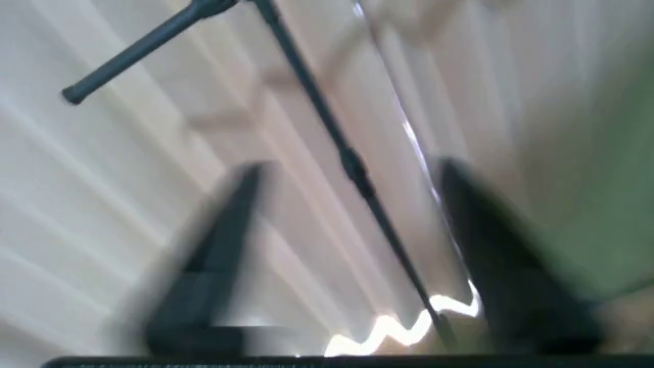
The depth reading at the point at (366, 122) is 65.8cm.
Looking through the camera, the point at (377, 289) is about 94.6cm away.
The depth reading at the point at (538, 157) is 76.7cm.
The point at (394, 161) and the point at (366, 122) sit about 11.8cm from each other.
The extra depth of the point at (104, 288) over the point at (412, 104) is 14.4cm.
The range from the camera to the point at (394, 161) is 71.9cm.
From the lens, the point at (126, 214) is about 69.3cm away.
